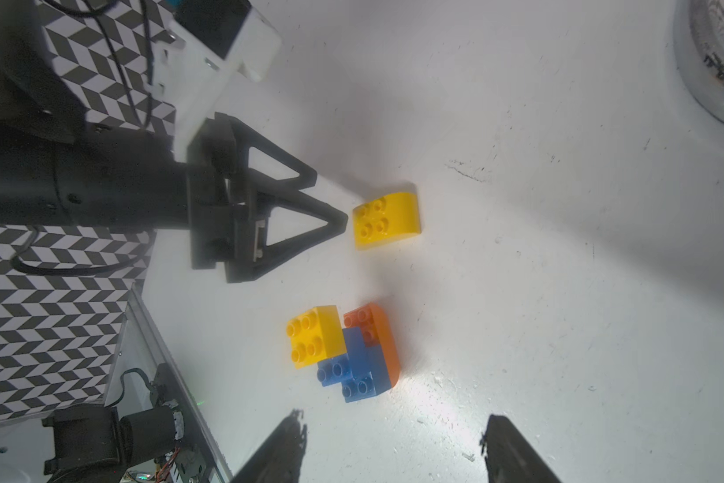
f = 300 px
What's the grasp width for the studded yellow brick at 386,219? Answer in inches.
1.3 inches
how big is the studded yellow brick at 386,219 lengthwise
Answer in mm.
51 millimetres
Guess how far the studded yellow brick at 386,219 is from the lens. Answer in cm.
22.6 centimetres
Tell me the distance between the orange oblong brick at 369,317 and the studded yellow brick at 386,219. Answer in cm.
7.1 centimetres
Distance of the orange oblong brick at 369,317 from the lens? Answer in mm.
228 millimetres
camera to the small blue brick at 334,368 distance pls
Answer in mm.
200 millimetres
